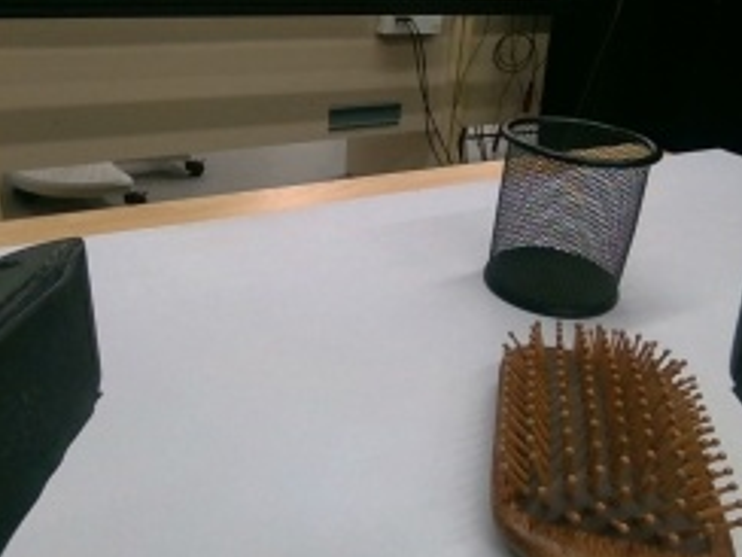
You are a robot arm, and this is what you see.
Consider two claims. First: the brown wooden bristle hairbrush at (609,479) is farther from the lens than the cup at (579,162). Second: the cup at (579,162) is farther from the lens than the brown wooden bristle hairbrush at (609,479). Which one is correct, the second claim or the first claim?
The second claim.
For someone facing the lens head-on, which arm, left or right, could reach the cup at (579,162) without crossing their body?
Left.
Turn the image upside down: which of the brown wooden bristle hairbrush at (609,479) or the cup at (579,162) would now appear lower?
The cup.
